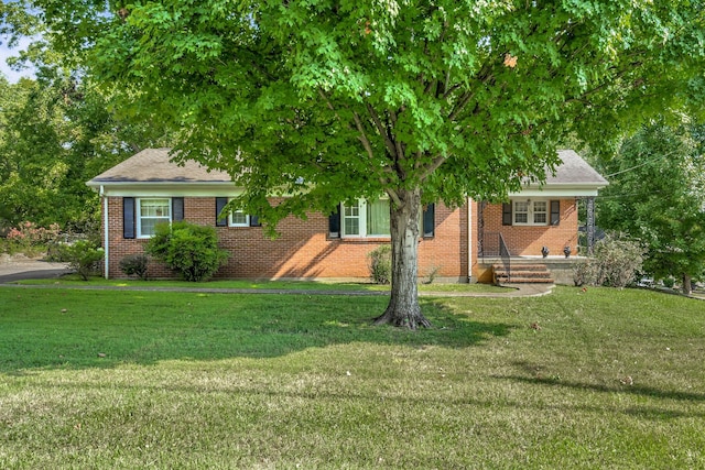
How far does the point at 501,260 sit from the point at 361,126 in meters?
9.38

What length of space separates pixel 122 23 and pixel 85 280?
10.4 metres

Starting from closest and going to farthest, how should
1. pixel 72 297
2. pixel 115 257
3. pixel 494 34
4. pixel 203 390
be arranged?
pixel 203 390 → pixel 494 34 → pixel 72 297 → pixel 115 257

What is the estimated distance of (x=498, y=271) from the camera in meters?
15.7

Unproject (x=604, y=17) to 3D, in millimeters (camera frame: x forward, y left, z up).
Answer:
(6316, -3135, 2717)

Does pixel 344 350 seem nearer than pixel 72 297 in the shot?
Yes

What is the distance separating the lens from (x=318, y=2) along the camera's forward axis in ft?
20.4

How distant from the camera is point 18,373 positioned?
5.62 metres

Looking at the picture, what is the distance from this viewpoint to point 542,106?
736cm

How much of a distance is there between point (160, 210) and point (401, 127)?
11577 millimetres

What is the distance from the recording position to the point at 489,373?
5.97 m

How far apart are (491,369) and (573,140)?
24.6 m

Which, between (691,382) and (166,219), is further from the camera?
(166,219)

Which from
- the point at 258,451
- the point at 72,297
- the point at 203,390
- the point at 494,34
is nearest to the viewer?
the point at 258,451

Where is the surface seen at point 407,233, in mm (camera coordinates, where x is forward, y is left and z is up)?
(9203, -990, 20)

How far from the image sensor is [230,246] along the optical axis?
53.9 feet

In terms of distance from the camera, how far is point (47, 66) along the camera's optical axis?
2664 cm

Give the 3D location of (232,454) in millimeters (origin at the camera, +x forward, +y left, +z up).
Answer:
(3648, 860, -1577)

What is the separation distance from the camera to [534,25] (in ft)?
23.4

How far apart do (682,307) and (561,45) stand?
8122mm

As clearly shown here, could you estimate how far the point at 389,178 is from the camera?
340 inches

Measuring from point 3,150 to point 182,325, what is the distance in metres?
27.7

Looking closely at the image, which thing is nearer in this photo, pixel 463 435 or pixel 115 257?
pixel 463 435
